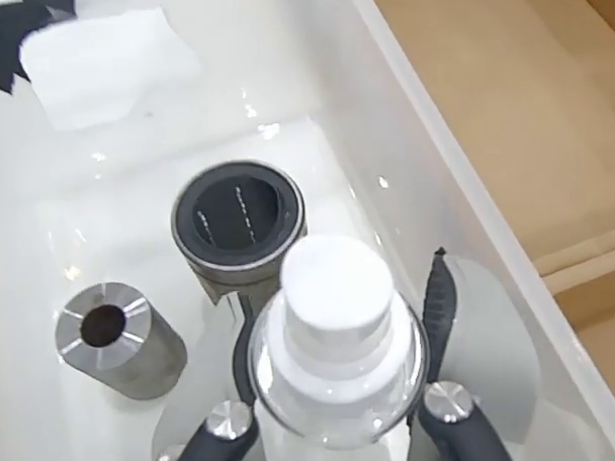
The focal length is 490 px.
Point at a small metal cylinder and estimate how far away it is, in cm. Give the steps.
Location: (113, 336)
Edges: (99, 382), (145, 298)
Span in the image = √((145 − 99)² + (382 − 298)²) = 96 px
Physical span ≈ 3.9 cm
Distance from the camera = focal length × physical span / span in the image = 490 × 3.9 / 96 = 19.9 cm
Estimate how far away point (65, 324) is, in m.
0.192
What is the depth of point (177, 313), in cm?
24.9
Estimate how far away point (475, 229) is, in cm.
16.1
